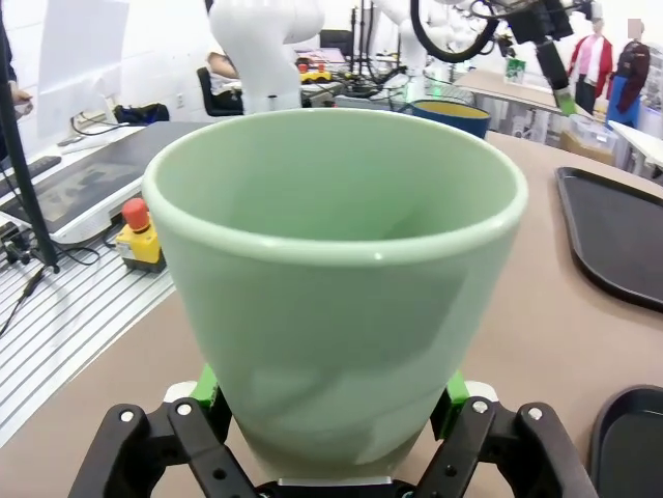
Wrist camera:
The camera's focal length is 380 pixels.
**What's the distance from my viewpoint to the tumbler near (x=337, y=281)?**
5.2cm

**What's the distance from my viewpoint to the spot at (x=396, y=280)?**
5.3cm

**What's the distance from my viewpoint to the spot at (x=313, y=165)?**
11.9cm

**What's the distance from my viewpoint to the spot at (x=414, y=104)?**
33.6cm

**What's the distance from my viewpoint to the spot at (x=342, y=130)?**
11.3cm

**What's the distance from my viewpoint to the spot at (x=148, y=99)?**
246.1cm

